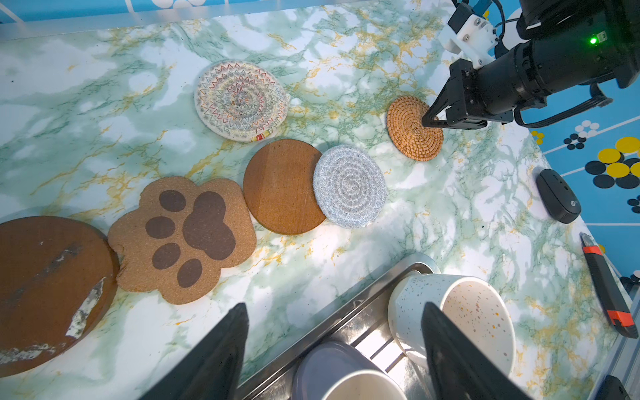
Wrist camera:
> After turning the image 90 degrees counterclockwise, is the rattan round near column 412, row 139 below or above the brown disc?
above
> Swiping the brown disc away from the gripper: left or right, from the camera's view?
left
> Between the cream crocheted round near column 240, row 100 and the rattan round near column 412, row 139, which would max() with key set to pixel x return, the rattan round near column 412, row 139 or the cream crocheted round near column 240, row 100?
the rattan round
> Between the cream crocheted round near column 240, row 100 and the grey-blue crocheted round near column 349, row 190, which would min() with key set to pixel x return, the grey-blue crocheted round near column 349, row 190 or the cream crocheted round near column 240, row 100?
the cream crocheted round
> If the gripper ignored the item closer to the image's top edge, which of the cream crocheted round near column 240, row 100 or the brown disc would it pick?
the brown disc
